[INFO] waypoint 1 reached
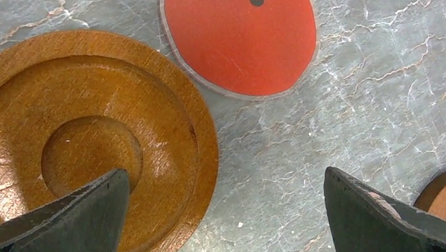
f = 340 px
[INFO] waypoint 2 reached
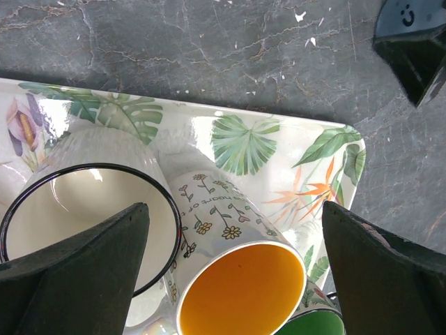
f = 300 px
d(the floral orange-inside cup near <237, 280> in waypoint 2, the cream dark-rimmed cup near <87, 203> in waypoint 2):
13.4cm
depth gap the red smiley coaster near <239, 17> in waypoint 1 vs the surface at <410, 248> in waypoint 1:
9.6cm
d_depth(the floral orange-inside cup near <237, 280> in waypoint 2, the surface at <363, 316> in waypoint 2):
14.8cm
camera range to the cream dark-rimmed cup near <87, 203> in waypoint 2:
24.1cm
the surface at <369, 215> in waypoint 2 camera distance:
38.4cm
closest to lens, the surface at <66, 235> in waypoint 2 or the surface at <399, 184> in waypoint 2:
the surface at <66, 235> in waypoint 2
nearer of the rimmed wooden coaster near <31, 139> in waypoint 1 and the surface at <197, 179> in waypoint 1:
the rimmed wooden coaster near <31, 139> in waypoint 1
